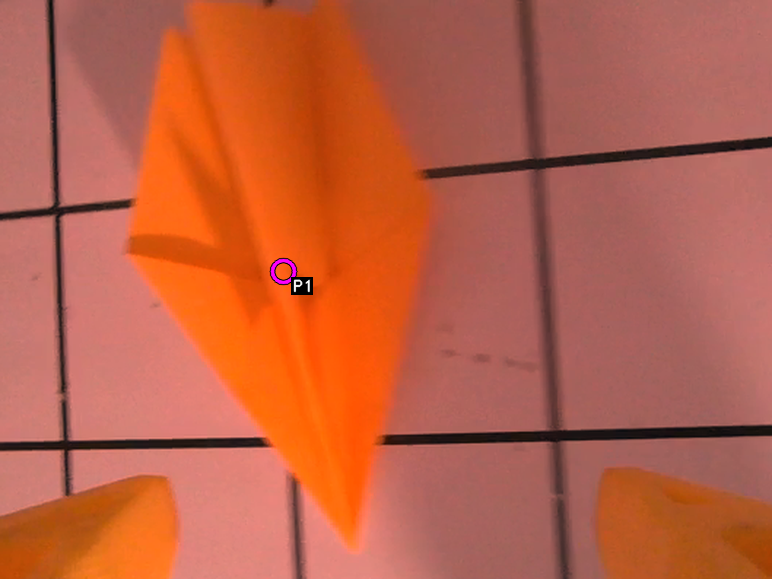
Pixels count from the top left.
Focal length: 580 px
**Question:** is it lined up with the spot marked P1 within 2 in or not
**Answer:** yes

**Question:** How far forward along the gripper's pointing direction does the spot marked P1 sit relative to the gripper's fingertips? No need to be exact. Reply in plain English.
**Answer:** Along where the gripper points, the separation between its tips and the spot marked P1 is 5 in.

